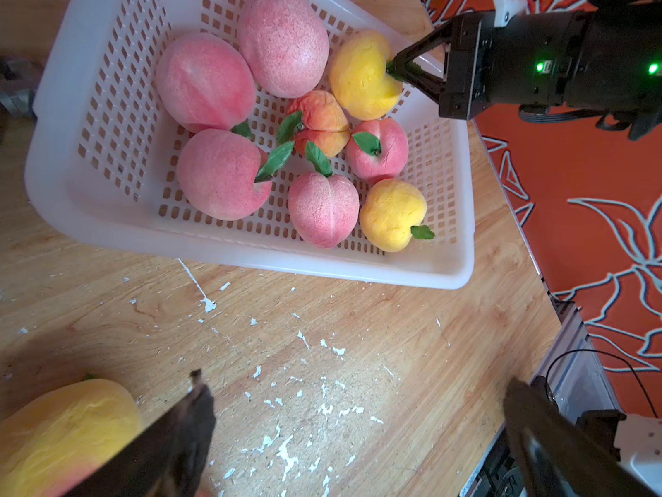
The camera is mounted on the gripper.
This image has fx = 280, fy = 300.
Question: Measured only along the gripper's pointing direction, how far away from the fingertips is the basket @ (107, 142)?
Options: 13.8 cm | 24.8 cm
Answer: 13.8 cm

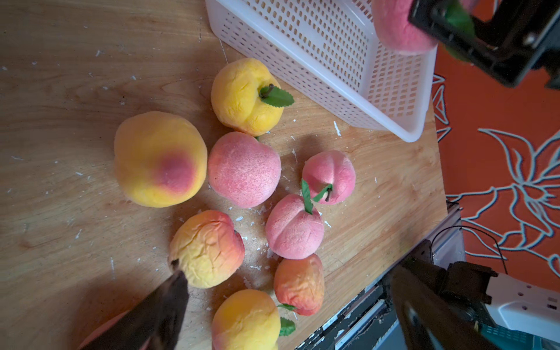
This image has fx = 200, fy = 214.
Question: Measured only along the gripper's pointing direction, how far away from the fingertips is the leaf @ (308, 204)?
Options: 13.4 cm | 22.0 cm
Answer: 13.4 cm

